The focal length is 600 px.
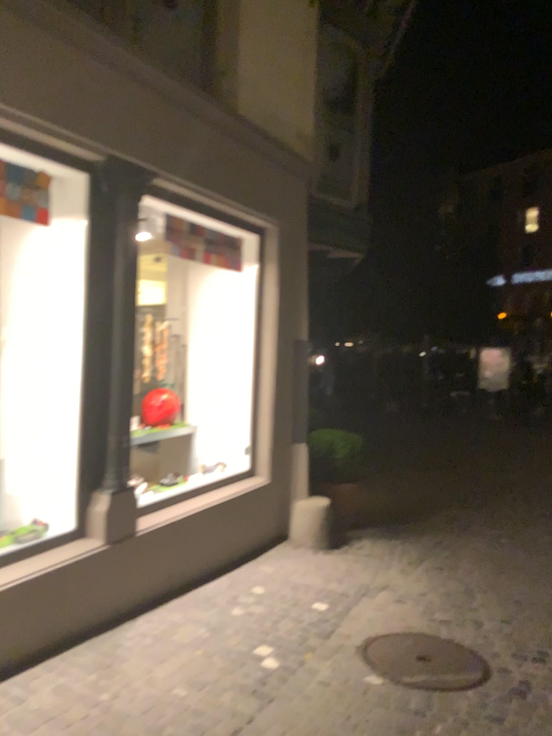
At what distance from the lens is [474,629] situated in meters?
3.92

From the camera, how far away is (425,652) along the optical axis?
357 centimetres

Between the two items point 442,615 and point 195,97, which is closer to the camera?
point 442,615

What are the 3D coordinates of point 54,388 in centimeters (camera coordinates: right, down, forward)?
(-131, 17, 359)

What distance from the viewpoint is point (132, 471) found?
4.89 metres

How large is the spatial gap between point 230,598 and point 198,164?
123 inches

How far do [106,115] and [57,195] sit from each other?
55 cm

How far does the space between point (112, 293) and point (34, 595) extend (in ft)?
5.74

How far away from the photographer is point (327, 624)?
3.95m

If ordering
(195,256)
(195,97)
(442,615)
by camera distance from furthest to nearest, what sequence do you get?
1. (195,256)
2. (195,97)
3. (442,615)

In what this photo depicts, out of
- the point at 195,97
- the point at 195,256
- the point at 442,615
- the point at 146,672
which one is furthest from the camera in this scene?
the point at 195,256

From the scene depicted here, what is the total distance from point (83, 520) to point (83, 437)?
0.51m

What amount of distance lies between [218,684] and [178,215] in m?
3.02

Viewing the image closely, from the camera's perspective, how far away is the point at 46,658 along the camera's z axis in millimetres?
3262

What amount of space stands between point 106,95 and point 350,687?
3521 mm

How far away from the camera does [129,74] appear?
3613 millimetres

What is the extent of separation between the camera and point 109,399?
3.68 m

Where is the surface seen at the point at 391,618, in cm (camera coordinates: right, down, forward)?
(79, 175, 408)

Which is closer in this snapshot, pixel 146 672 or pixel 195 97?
pixel 146 672

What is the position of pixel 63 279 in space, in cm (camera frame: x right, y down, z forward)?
(-126, -48, 358)

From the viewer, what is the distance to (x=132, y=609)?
3.91m

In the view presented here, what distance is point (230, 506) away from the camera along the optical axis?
4.96 m
